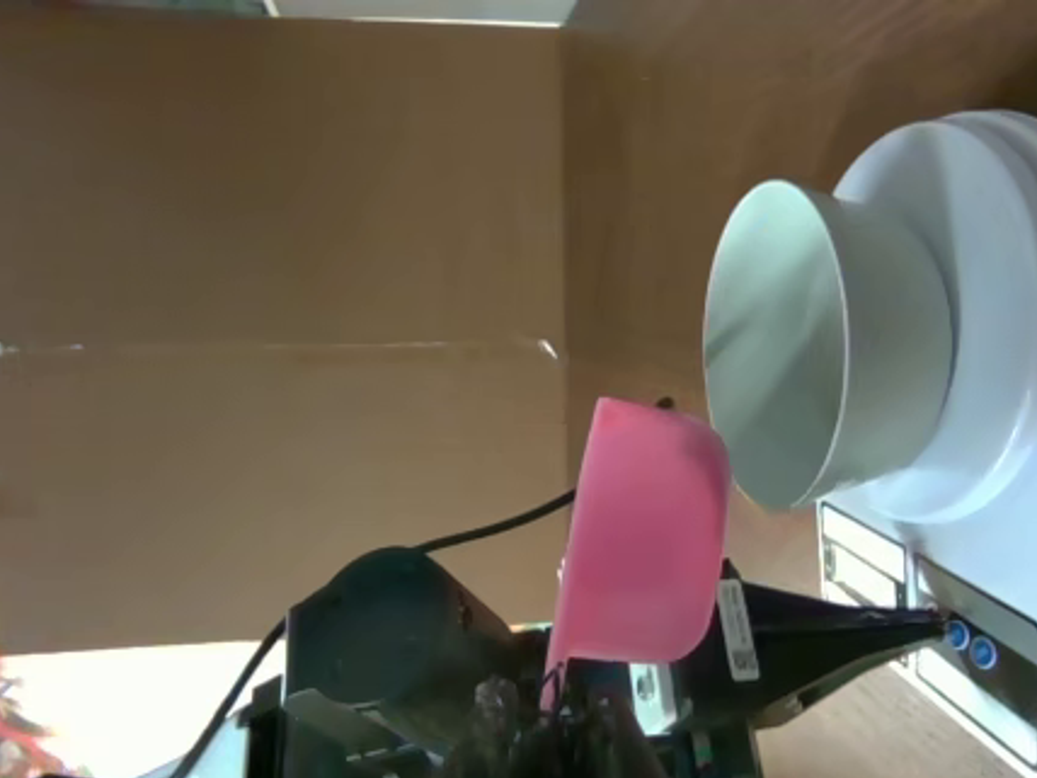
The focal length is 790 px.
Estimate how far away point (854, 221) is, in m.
0.255
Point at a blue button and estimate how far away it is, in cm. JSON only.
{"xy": [987, 655], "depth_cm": 27.7}
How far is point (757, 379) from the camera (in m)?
0.346
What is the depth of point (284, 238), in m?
1.012
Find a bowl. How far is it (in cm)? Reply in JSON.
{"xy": [786, 352], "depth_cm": 34.5}
